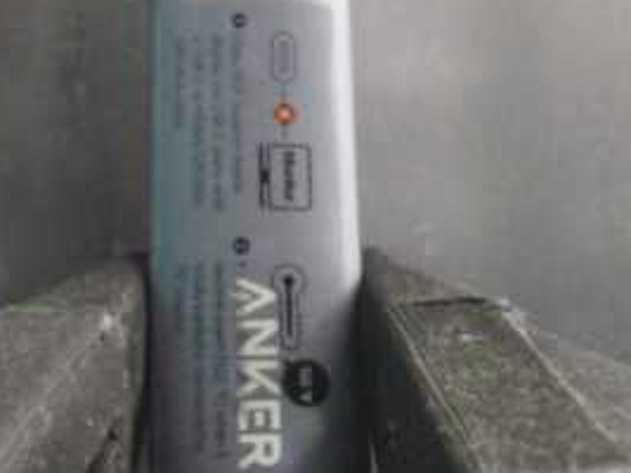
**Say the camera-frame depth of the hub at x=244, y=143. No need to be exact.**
approximately 0.15 m

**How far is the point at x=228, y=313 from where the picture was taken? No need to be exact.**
approximately 0.14 m

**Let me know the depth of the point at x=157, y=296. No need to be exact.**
approximately 0.15 m

